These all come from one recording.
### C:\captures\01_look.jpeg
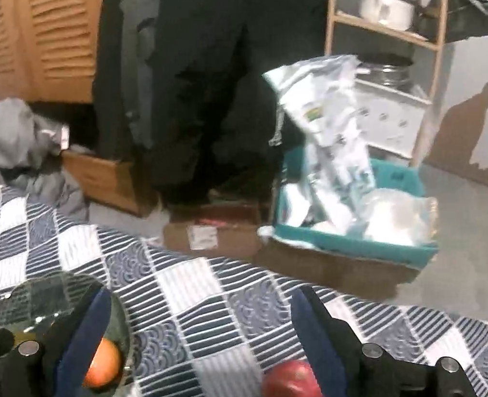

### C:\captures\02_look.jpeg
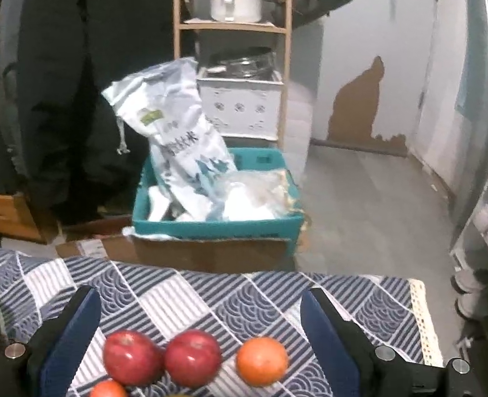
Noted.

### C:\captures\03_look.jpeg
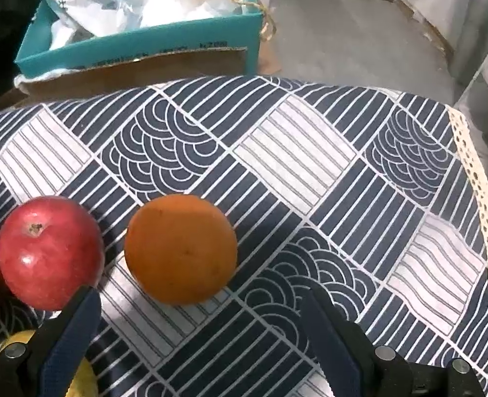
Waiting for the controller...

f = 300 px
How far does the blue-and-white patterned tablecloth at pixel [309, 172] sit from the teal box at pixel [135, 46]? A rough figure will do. Measured point to point, the teal box at pixel [135, 46] and the blue-and-white patterned tablecloth at pixel [309, 172] are 28 cm apart.
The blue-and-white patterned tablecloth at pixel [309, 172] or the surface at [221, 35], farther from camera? Comparing how far the blue-and-white patterned tablecloth at pixel [309, 172] and the surface at [221, 35] are from the camera, the farther is the surface at [221, 35].
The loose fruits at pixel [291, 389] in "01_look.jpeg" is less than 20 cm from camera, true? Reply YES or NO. NO
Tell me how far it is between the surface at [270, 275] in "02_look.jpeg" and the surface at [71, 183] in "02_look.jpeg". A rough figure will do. The distance from the surface at [270, 275] in "02_look.jpeg" to the surface at [71, 183] in "02_look.jpeg" is 55 cm.
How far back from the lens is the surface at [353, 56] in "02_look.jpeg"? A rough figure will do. The z-distance from the camera to the surface at [353, 56] in "02_look.jpeg" is 139 cm.
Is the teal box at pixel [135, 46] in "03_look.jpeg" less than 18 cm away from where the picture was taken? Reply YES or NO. NO
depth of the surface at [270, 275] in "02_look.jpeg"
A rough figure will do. In camera coordinates, the surface at [270, 275] in "02_look.jpeg" has a depth of 43 cm.
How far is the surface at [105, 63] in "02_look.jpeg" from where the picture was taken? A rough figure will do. The image puts the surface at [105, 63] in "02_look.jpeg" at a depth of 54 cm.
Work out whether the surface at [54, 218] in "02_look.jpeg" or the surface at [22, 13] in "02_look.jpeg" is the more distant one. Of the surface at [54, 218] in "02_look.jpeg" and the surface at [22, 13] in "02_look.jpeg", the one farther from the camera is the surface at [54, 218] in "02_look.jpeg".
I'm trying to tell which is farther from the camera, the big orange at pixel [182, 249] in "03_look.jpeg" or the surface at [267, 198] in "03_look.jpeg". Of the big orange at pixel [182, 249] in "03_look.jpeg" and the surface at [267, 198] in "03_look.jpeg", the more distant from the viewpoint is the surface at [267, 198] in "03_look.jpeg".
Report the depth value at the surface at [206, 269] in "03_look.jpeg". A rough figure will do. The depth at the surface at [206, 269] in "03_look.jpeg" is 15 cm.
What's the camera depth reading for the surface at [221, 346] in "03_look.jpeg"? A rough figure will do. The estimated depth of the surface at [221, 346] in "03_look.jpeg" from the camera is 17 cm.
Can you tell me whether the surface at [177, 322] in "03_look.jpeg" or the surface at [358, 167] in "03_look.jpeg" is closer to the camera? The nearer to the camera, of the surface at [177, 322] in "03_look.jpeg" and the surface at [358, 167] in "03_look.jpeg", is the surface at [177, 322] in "03_look.jpeg".
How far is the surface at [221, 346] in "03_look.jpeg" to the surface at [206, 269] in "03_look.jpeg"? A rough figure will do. Taking depth into account, the surface at [221, 346] in "03_look.jpeg" and the surface at [206, 269] in "03_look.jpeg" are 6 cm apart.
